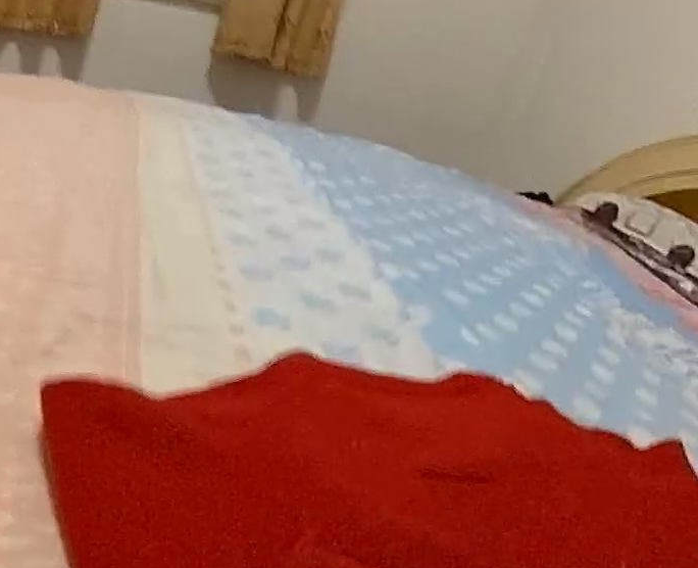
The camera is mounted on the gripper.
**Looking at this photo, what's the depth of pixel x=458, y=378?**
roughly 42.4 centimeters

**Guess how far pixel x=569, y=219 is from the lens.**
roughly 166.6 centimeters

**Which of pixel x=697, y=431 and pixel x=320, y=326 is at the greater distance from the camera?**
pixel x=697, y=431

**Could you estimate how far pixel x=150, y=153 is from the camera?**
roughly 77.2 centimeters

